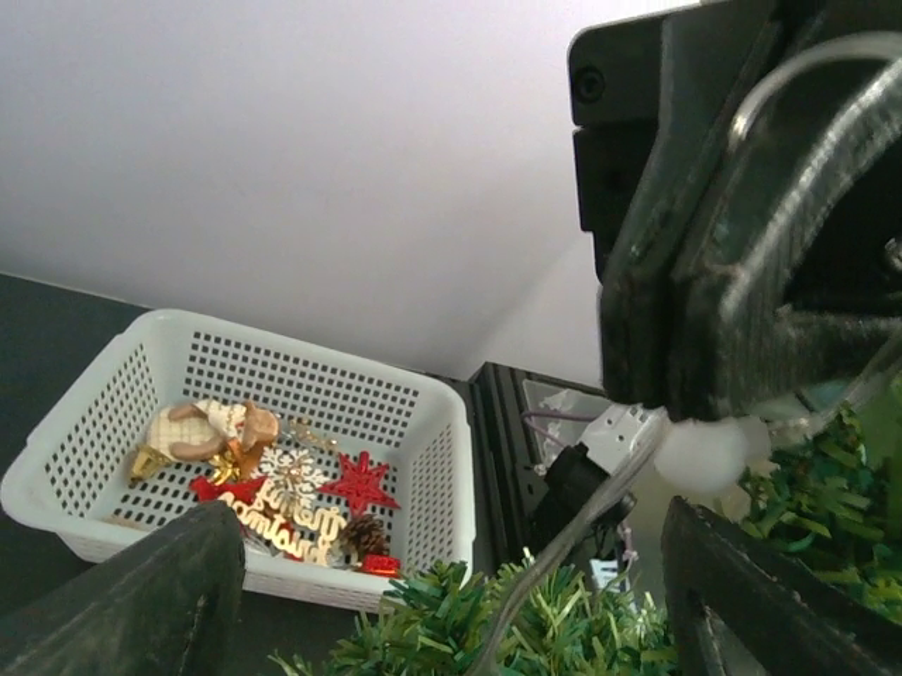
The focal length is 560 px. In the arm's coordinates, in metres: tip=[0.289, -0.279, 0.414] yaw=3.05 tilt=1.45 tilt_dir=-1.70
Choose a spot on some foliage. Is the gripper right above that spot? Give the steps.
Foliage: pixel (574, 630)
Going straight down, the gripper lands at: (456, 532)
Gap right in the picture ≈ 0.074 m
Gap up in the picture ≈ 0.046 m (measured in the arm's xy plane; from this camera angle, the point appears below the landing spot)
Picture right, in the arm's axes = (cos(yaw), sin(yaw)) = (cos(3.05), sin(3.05)) = (-0.996, 0.091)
Picture up, in the arm's axes = (-sin(yaw), cos(yaw)) = (-0.091, -0.996)
Move = gap right · picture right + gap up · picture up = 0.074 · (-0.996, 0.091) + 0.046 · (-0.091, -0.996) = (-0.078, -0.039) m
New position = tip + move = (0.289, -0.279) + (-0.078, -0.039) = (0.211, -0.318) m
Distance to move = √((-0.078)² + (-0.039)²) = 0.087 m
Lined up (within 0.02 m)? 0.087 ≥ 0.02, so no
